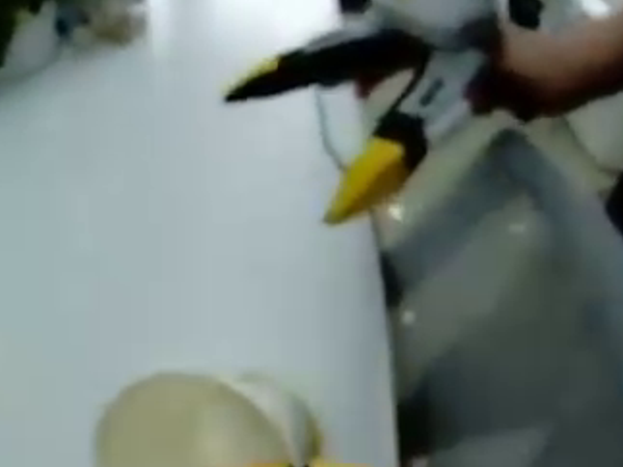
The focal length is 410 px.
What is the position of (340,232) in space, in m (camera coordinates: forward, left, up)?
(0.368, -0.026, 0.001)

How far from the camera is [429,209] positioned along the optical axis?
0.33 m

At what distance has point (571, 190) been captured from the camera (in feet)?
0.74

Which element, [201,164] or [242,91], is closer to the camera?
[242,91]

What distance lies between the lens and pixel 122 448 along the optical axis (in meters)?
0.10

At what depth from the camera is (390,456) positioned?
0.24m

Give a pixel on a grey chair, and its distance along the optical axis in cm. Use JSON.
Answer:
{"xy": [539, 338], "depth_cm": 23.2}

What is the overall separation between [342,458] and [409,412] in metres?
0.07

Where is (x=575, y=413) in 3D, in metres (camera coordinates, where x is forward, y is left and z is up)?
(0.192, -0.161, -0.101)

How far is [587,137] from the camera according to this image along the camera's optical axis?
1975 mm

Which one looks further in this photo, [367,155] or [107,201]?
[107,201]

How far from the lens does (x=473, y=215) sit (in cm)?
29.5

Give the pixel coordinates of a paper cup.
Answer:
(189, 442)

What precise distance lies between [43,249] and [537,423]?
0.42 m

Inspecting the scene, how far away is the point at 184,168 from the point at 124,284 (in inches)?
5.76

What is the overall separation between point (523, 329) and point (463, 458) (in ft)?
0.32

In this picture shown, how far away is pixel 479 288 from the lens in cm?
28.4

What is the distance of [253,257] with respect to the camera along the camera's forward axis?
0.34 metres
